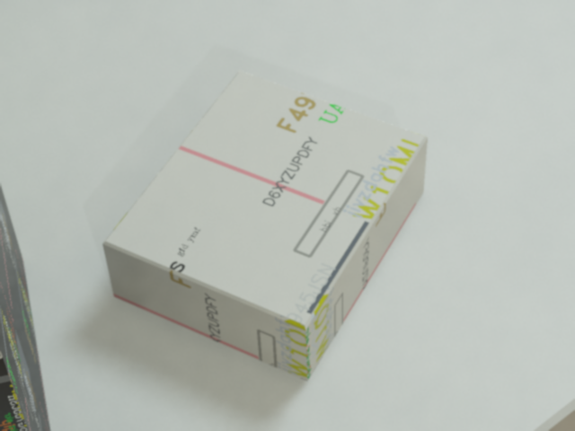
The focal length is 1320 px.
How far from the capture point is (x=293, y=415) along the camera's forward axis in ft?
1.258

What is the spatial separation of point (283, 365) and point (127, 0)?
18.0 cm

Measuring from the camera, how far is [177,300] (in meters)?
0.394

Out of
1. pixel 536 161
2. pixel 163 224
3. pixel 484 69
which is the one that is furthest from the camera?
pixel 484 69

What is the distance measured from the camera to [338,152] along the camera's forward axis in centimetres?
41.1

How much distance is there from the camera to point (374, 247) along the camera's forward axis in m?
0.404

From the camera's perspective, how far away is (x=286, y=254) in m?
0.386

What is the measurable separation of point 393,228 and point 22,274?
116mm

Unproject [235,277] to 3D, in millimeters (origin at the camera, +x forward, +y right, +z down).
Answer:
(381, -15, 18)

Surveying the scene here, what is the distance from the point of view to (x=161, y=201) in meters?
0.400

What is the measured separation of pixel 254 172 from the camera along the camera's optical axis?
40.7 centimetres

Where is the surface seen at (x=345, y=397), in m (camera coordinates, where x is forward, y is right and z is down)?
(0.387, 0.017, 0.053)

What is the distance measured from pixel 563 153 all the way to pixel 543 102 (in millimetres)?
24

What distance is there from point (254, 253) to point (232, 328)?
0.92 inches

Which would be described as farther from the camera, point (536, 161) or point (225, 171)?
point (536, 161)

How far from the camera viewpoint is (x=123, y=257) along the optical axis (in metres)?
0.391

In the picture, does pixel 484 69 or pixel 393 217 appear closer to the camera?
pixel 393 217

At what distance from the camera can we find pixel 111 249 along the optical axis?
1.283 ft

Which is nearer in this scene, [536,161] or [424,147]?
[424,147]

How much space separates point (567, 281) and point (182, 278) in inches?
4.77

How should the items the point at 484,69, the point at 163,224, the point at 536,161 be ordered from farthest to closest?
the point at 484,69 → the point at 536,161 → the point at 163,224

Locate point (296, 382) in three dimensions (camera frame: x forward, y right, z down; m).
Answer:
(0.391, 0.003, 0.050)

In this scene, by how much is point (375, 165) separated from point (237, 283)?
0.061 meters
